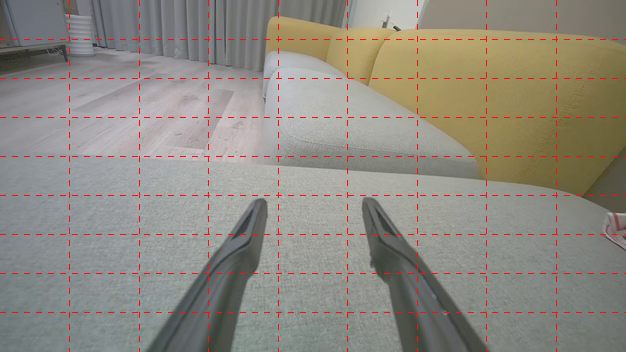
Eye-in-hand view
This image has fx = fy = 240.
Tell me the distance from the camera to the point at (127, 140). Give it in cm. 102.0 centimetres
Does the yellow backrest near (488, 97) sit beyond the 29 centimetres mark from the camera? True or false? true
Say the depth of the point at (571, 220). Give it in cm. 32.1 centimetres
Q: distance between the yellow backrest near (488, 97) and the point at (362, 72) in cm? 98.8 centimetres
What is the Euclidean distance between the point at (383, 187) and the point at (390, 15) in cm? 213.8 centimetres
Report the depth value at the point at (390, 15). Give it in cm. 187.0 centimetres
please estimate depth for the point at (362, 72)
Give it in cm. 151.9 centimetres
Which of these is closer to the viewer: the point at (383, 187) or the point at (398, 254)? the point at (398, 254)
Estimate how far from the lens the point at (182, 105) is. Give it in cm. 151.0 centimetres
